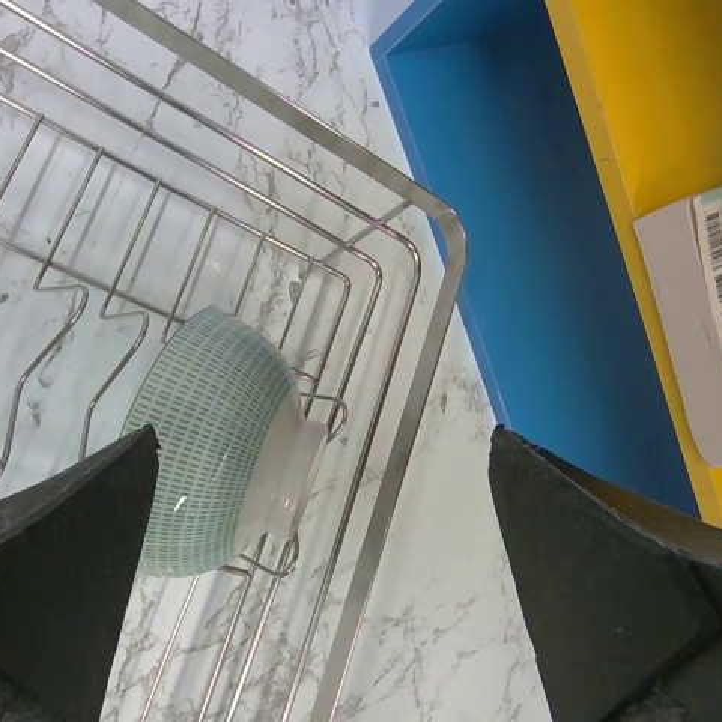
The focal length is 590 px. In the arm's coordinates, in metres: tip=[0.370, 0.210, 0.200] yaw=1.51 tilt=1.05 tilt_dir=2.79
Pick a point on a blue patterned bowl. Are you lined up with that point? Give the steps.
Blue patterned bowl: at (242, 452)
Spot straight below the gripper: (244, 441)
Gap right in the picture ≈ 0.000 m
Gap up in the picture ≈ -0.003 m
Picture right, in the arm's axes = (cos(yaw), sin(yaw)) = (cos(1.51), sin(1.51)) = (0.061, 0.998)
Picture up, in the arm's axes = (-sin(yaw), cos(yaw)) = (-0.998, 0.061)
Move = gap right * picture right + gap up * picture up = 0.000 * (0.061, 0.998) + (-0.003) * (-0.998, 0.061) = (0.003, 0.000) m
Goal = tip + move = (0.370, 0.210) + (0.003, 0.000) = (0.373, 0.210) m
Length of the move = sqrt(0.003^2 + 0.000^2) = 0.003 m
Lined up (within 0.02 m)? 0.003 < 0.02, so yes
